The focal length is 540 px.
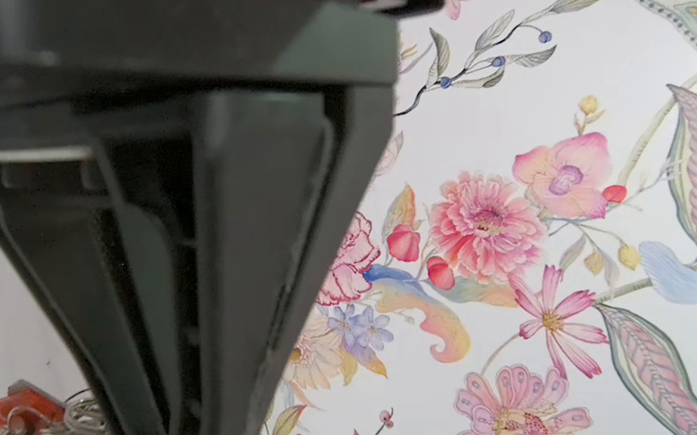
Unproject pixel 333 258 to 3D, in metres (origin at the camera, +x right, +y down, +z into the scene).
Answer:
(-0.003, 0.007, 0.092)

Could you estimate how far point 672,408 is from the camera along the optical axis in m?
0.580

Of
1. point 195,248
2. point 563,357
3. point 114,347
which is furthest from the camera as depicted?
point 563,357

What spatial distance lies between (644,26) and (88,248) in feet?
2.156

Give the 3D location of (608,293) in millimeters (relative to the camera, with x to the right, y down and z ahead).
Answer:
(248, 74, 611)

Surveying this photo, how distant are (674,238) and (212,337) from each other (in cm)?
61.5

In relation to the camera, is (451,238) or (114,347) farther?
(451,238)

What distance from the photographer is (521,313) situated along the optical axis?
2.084ft

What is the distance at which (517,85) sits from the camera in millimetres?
668

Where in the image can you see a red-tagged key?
(18, 406)

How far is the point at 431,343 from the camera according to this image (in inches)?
26.02

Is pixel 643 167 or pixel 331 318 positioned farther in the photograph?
pixel 331 318

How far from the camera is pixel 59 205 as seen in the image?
8.8 cm

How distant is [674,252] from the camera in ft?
1.964

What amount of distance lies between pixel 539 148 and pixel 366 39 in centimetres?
60.3

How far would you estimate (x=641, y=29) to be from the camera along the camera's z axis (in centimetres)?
63.5

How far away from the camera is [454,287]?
0.661 m

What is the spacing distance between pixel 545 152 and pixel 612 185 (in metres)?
0.070
